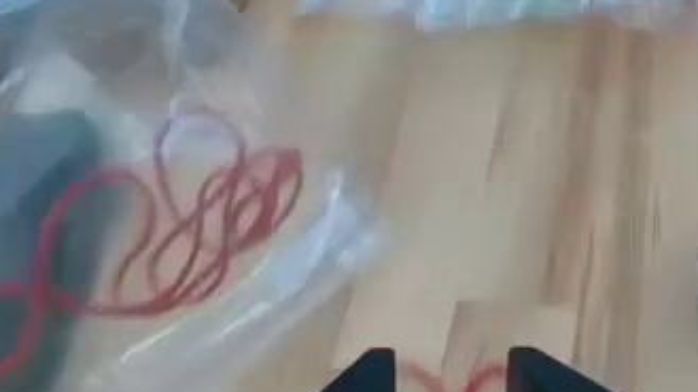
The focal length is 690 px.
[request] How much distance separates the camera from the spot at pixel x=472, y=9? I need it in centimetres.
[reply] About 30.1 cm
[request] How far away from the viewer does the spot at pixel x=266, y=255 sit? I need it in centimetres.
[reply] About 30.0 cm
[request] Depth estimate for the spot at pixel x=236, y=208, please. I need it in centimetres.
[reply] About 32.3 cm
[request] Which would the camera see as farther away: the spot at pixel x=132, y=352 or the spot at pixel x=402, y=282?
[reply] The spot at pixel x=132, y=352
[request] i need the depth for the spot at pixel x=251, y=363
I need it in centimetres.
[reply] About 27.2 cm
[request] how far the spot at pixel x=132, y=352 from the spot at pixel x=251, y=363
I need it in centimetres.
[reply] About 6.4 cm
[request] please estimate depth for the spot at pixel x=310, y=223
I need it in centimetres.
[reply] About 29.9 cm
